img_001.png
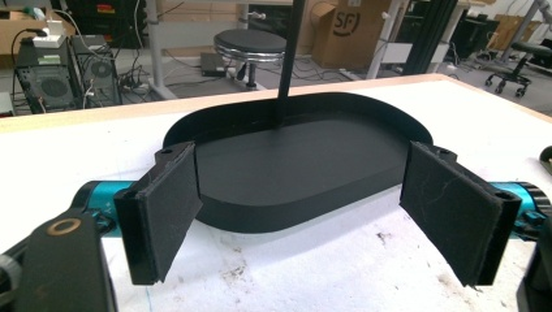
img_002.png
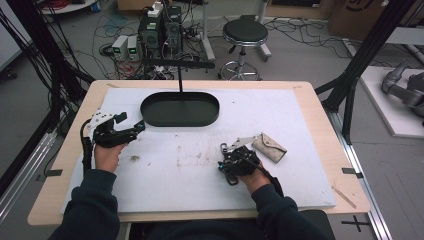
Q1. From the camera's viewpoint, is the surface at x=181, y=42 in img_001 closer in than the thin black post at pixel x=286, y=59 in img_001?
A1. nope

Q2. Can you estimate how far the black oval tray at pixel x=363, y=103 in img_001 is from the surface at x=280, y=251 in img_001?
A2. about 25.7 cm

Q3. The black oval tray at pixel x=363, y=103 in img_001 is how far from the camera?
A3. about 38.8 cm

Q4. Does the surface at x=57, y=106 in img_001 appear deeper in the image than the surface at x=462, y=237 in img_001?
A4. yep

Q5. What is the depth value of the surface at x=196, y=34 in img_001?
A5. about 177.7 cm

